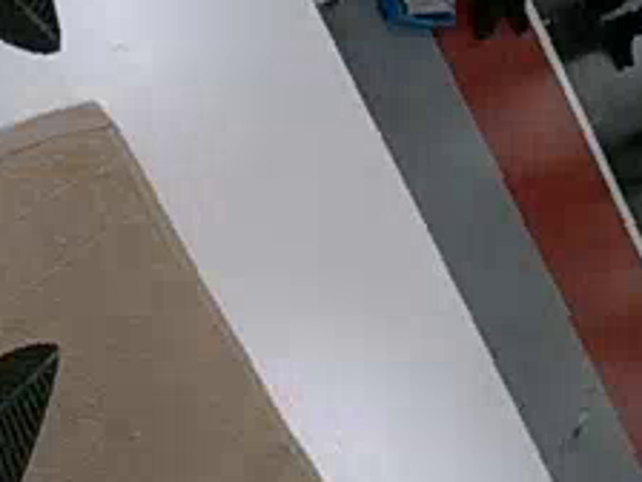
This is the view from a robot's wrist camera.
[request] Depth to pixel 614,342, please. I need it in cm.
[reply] 253.2 centimetres
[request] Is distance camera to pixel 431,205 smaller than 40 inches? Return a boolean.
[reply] False
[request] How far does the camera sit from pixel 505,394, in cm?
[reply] 50.9 centimetres
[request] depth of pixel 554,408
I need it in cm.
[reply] 211.2 centimetres
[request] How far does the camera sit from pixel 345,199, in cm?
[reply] 43.6 centimetres
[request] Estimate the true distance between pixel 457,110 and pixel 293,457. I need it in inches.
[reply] 76.7 inches
